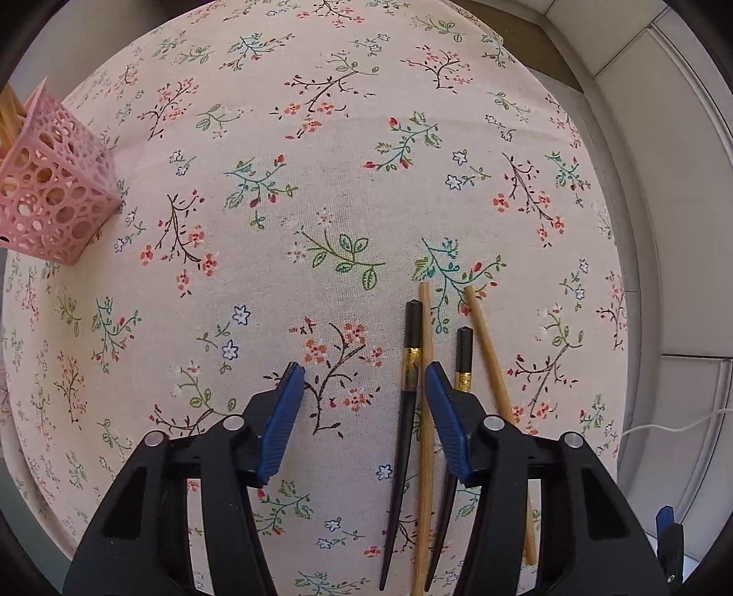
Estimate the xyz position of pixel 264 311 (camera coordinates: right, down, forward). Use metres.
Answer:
(-0.048, 0.005, 0.127)

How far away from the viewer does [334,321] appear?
0.13 meters

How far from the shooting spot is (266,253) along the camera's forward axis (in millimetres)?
129

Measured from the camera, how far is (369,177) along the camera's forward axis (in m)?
0.14

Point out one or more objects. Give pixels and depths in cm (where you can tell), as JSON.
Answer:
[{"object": "floral tablecloth", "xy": [321, 184], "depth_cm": 13.3}, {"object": "pink perforated holder", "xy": [51, 193]}]

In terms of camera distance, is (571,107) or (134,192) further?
(571,107)

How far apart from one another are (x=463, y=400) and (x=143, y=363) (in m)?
0.16

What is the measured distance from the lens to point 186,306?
4.88 inches

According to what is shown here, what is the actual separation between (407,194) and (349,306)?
0.211 feet

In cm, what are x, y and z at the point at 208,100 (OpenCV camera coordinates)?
(-10.7, -13.4, 13.2)

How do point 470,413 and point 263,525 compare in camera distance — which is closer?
point 470,413

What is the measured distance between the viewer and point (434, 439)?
12.8cm

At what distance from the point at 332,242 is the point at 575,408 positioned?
180 mm

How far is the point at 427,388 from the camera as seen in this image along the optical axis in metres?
0.11

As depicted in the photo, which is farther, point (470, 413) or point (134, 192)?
point (134, 192)

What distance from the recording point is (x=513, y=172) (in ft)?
0.47

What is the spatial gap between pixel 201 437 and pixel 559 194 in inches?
8.80

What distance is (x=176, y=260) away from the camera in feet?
0.41
